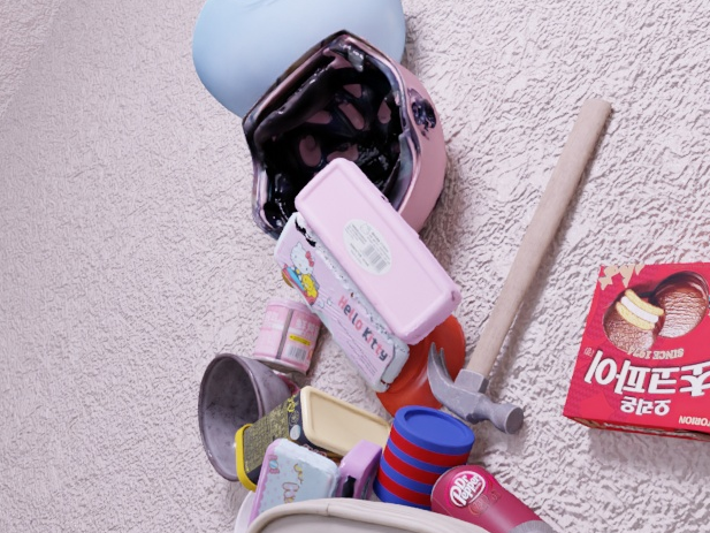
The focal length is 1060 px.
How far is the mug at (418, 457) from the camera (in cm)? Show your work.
Endpoints: (439, 410), (406, 505)
Real size ≈ 9.3 cm
Size in pixels = √((439 - 406)² + (505 - 410)²) = 101 px
Distance = focal length × real size / size in pixels = 1060 × 9.3 / 101 = 97.6 cm
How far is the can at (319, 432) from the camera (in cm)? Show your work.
Endpoints: (237, 477), (389, 423)
Real size ≈ 16.0 cm
Size in pixels = √((389 - 237)² + (477 - 423)²) = 161 px
Distance = focal length × real size / size in pixels = 1060 × 16.0 / 161 = 105.3 cm
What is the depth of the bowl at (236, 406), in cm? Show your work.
Endpoints: (269, 368), (211, 464)
Real size ≈ 12.9 cm
Size in pixels = √((269 - 211)² + (464 - 368)²) = 112 px
Distance = focal length × real size / size in pixels = 1060 × 12.9 / 112 = 122.1 cm
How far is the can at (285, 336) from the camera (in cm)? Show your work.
Endpoints: (299, 301), (275, 370)
Real size ≈ 8.5 cm
Size in pixels = √((299 - 275)² + (370 - 301)²) = 73 px
Distance = focal length × real size / size in pixels = 1060 × 8.5 / 73 = 123.4 cm
